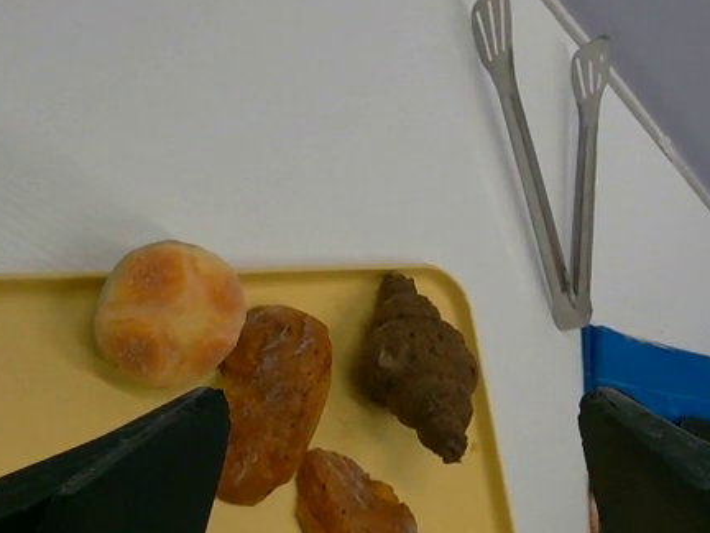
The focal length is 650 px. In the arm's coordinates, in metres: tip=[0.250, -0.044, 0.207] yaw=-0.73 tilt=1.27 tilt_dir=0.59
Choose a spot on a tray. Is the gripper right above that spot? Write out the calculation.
Tray: pixel (5, 384)
Spot straight below the gripper: (154, 461)
Offset right in the image ≈ -0.064 m
Offset up in the image ≈ 0.028 m
Image right, in the arm's axes = (cos(yaw), sin(yaw)) = (cos(-0.73), sin(-0.73)) = (0.745, -0.667)
Image up, in the arm's axes = (-sin(yaw), cos(yaw)) = (0.667, 0.745)
Move = offset right · image right + offset up · image up = -0.064 · (0.745, -0.667) + 0.028 · (0.667, 0.745) = (-0.029, 0.064) m
Target = tip + move = (0.250, -0.044) + (-0.029, 0.064) = (0.221, 0.020) m
Length of the move = √((-0.029)² + 0.064²) = 0.070 m
Lined up (within 0.02 m)? 0.070 ≥ 0.02, so no
